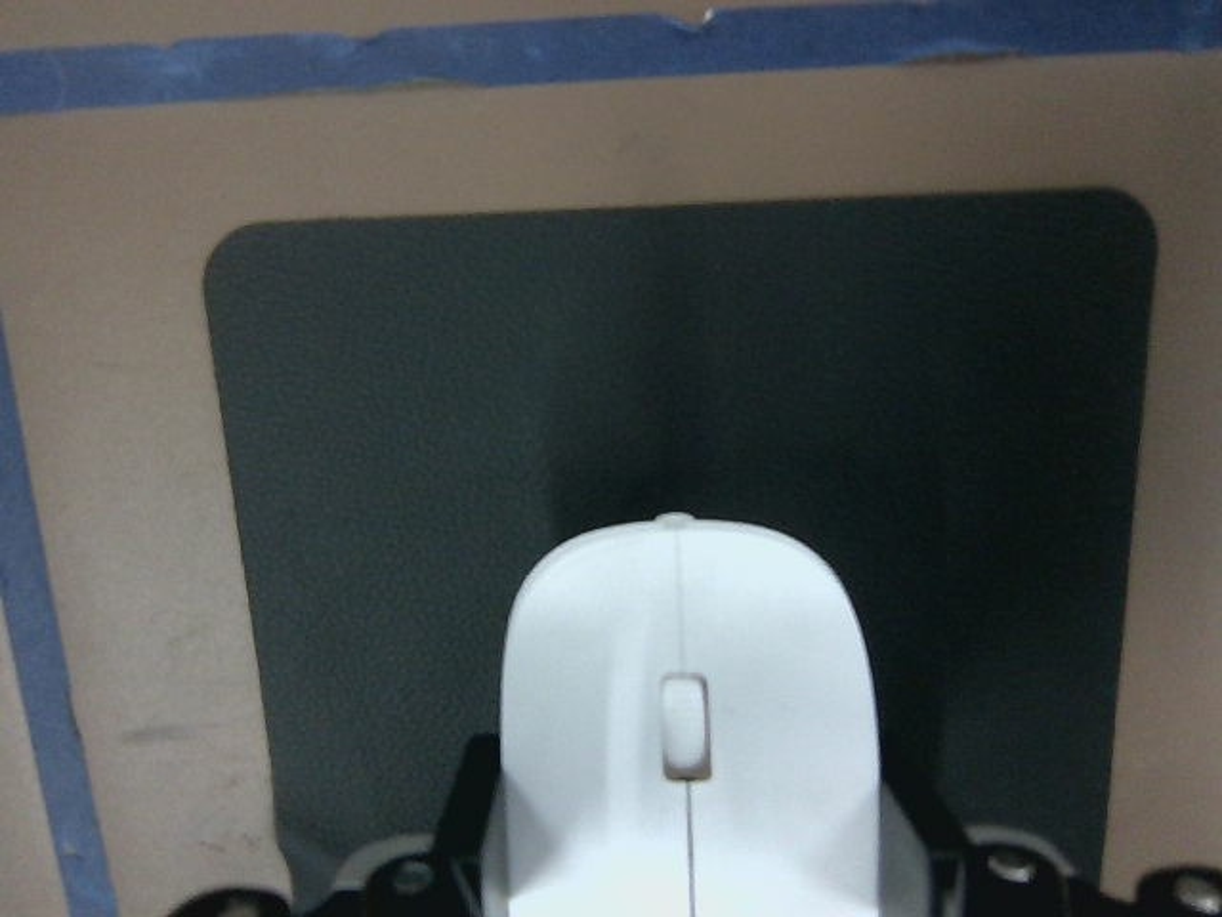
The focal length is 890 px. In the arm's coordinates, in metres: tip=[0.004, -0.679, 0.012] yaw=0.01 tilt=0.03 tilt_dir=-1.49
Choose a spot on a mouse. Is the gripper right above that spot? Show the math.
Mouse: pixel (690, 721)
Where the gripper would land: (680, 778)
Offset right in the image ≈ 0.000 m
Offset up in the image ≈ 0.021 m
Image right, in the arm's axes = (cos(yaw), sin(yaw)) = (cos(0.01), sin(0.01)) = (1.000, 0.010)
Image up, in the arm's axes = (-sin(yaw), cos(yaw)) = (-0.010, 1.000)
Move = offset right · image right + offset up · image up = 0.000 · (1.000, 0.010) + 0.021 · (-0.010, 1.000) = (0.000, 0.021) m
New position = tip + move = (0.004, -0.679) + (0.000, 0.021) = (0.004, -0.658) m
Length of the move = √(0.000² + 0.021²) = 0.021 m
Lined up (within 0.02 m)? 0.021 ≥ 0.02, so no
